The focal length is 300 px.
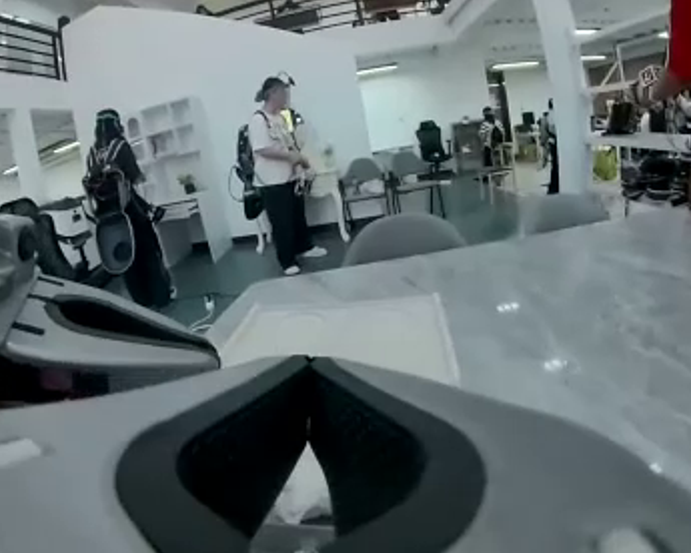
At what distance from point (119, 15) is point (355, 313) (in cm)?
471.7

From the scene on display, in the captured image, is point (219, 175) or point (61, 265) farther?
point (219, 175)

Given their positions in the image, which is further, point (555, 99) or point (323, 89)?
point (323, 89)

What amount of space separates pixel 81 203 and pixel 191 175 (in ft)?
4.377

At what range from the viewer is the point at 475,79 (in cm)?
444.4

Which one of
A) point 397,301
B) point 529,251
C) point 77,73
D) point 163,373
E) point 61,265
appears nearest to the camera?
point 163,373

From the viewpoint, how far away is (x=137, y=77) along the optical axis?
2.642 m

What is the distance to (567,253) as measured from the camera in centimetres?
53.6

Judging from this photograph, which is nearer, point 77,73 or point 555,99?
point 555,99

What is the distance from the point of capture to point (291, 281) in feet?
2.207

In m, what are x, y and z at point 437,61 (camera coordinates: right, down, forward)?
(1.708, -3.661, 4.341)

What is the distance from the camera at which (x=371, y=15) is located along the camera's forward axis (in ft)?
12.369

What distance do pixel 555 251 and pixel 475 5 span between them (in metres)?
4.040

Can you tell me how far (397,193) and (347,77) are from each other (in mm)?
1351

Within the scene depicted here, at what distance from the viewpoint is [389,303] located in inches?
14.86

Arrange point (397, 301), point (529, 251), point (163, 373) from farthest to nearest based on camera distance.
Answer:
point (529, 251) → point (397, 301) → point (163, 373)

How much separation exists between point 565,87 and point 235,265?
3485 mm

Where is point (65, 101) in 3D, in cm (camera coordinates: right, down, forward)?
(-392.7, -226.2, 271.1)

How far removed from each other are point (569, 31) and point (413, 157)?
1960mm

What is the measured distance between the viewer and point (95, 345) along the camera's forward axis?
0.105m

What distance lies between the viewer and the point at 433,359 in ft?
0.910

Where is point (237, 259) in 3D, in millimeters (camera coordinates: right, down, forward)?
(-1134, -156, 3062)

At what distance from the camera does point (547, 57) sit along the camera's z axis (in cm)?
198.8
